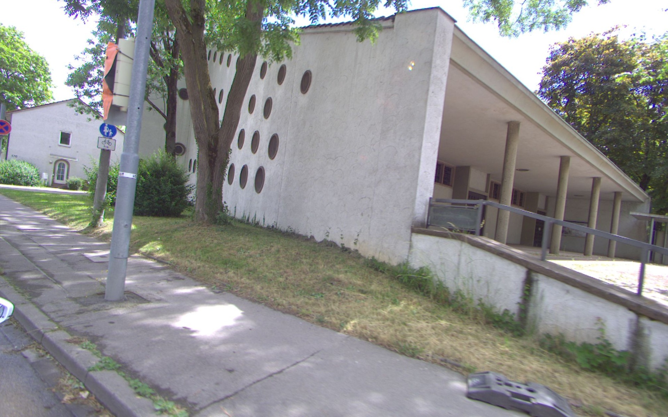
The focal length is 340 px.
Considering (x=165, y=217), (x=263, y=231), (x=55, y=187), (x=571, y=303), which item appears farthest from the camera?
(x=55, y=187)

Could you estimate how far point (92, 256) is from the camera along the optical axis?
650 centimetres

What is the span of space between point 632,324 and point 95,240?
9966 mm

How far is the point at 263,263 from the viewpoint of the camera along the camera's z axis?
20.1 feet

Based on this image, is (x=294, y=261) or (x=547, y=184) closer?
(x=294, y=261)

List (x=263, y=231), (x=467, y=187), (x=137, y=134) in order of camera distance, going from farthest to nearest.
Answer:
(x=467, y=187) → (x=263, y=231) → (x=137, y=134)

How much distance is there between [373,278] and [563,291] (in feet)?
8.82

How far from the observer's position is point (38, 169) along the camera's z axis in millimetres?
32213

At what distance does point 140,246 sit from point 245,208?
6.65 metres

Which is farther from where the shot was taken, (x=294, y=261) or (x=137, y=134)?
(x=294, y=261)

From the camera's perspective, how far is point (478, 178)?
17776mm

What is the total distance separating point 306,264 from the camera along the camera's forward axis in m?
6.10

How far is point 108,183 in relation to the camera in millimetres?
14316

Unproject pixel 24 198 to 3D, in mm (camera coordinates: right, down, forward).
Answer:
(-15099, -903, 16692)

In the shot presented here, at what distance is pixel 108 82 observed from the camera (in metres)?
4.43

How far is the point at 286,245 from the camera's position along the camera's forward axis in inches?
288

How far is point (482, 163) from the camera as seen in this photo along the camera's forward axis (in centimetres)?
1578

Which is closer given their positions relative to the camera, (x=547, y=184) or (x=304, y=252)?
(x=304, y=252)

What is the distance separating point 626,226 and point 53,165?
47355 millimetres

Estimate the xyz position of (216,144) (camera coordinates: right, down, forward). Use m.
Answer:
(-3.17, -1.89, 9.14)

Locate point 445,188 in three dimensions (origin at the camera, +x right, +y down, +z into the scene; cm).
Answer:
(543, -139, 1694)

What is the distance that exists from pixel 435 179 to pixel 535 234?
2082 cm

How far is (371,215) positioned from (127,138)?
4414 mm
